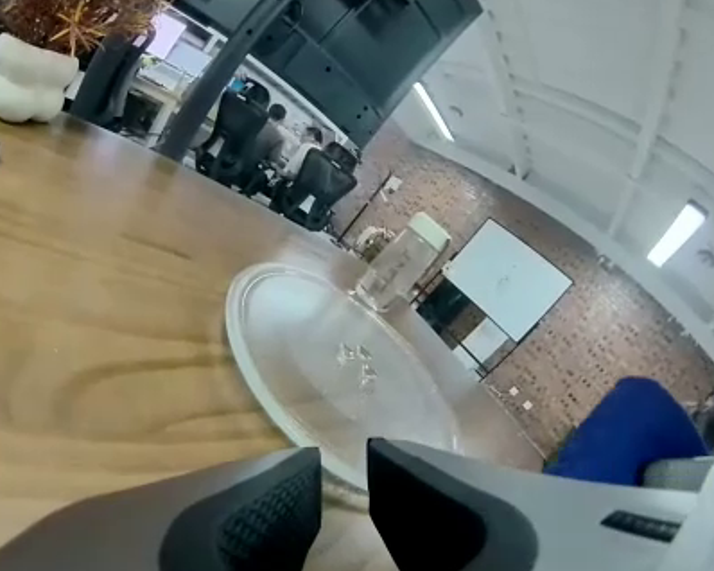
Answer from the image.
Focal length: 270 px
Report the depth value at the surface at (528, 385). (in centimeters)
298.5 centimeters
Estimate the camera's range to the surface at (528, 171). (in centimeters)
355.8 centimeters
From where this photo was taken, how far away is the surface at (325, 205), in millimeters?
2478 millimeters
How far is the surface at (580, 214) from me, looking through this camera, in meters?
3.133 meters
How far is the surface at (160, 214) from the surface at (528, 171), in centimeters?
460.2 centimeters
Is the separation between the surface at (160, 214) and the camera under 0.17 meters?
no
